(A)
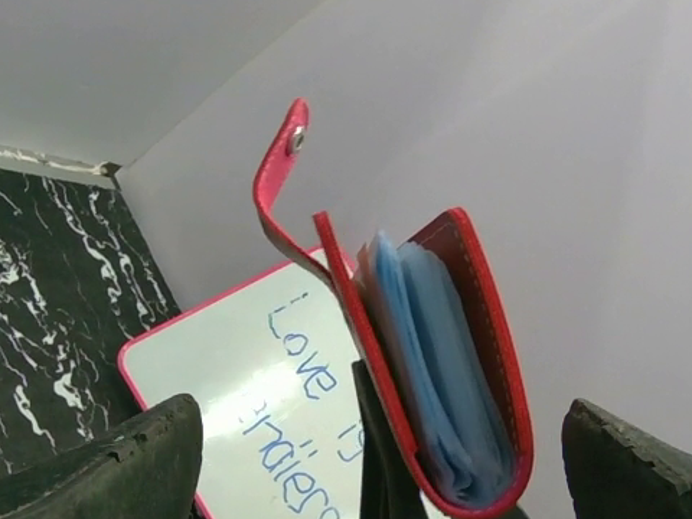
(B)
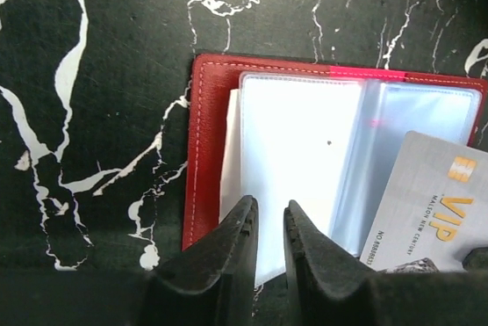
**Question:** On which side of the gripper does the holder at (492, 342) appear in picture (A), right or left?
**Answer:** right

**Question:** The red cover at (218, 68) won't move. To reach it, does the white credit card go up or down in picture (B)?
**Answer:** up

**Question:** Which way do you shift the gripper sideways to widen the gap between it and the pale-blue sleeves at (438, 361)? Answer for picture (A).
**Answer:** left

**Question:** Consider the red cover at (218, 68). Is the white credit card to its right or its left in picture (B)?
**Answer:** right

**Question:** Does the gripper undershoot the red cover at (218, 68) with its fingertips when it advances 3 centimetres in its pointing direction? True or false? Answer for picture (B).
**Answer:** true

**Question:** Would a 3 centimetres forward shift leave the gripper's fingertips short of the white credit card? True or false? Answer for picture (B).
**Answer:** false

